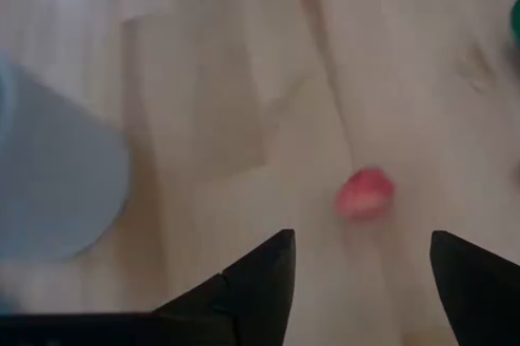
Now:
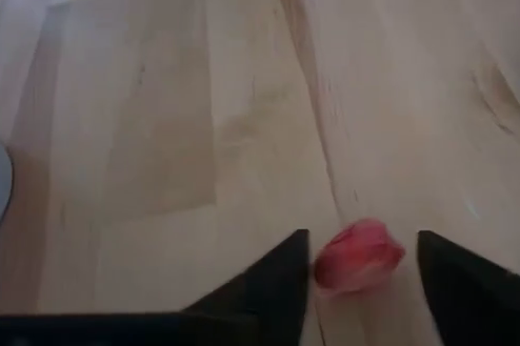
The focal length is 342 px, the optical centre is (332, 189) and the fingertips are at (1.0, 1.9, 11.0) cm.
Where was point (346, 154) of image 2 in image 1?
[357, 120]
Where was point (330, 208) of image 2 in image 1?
[346, 161]
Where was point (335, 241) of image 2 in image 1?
[347, 183]
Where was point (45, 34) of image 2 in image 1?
[125, 43]
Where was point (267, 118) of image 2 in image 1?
[297, 98]
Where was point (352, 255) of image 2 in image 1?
[359, 192]
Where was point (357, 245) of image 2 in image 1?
[362, 185]
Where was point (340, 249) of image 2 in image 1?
[351, 188]
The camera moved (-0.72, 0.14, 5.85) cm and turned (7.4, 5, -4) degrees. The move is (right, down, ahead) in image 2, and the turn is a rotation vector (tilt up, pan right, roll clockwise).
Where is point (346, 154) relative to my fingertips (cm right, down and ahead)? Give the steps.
Match in image 1: (357, 120)
Lens distortion: small
With the camera's turn undone = (357, 120) rotated by (-7.4, -5, 4) degrees = (330, 166)
Disparity in x = 330 − 346 = -16 px
Pixels from centre = 330 − 332 = -2 px
Depth = (focal length × move right − pixels from centre × move ahead) ÷ disparity = (342 × (-0.72) − (-2) × 5.85) ÷ (-16) = (-246.24 − (-11.7)) ÷ (-16) = -234.54 ÷ (-16) = 14.7 cm
Right of the camera = (x − centre x) × depth ÷ focal length = (346 − 332) × 14.7 ÷ 342 = 0.6 cm
Down from the camera = (y − centre y) × depth ÷ focal length = (154 − 189) × 14.7 ÷ 342 = -1.5 cm
Offset = (right, down, depth) − fingertips = (0.6, -1.5, 14.7) − (1.0, 1.9, 11.0) = (-0.4, -3.4, 3.7) cm
Between the fingers? no
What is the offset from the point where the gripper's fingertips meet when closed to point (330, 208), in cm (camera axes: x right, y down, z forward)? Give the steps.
Match in image 1: (346, 161)
Lens distortion: small, but there's too little parallax to triangulate reliably
Depth ≈ 13.6 cm
Right of the camera = (x − centre x) × depth ÷ focal length = (330 − 332) × 13.6 ÷ 342 = -0.1 cm
Down from the camera = (y − centre y) × depth ÷ focal length = (208 − 189) × 13.6 ÷ 342 = 0.8 cm
Offset = (right, down, depth) − fingertips = (-0.1, 0.8, 13.6) − (1.0, 1.9, 11.0) = (-1.1, -1.1, 2.6) cm
Between the fingers? no
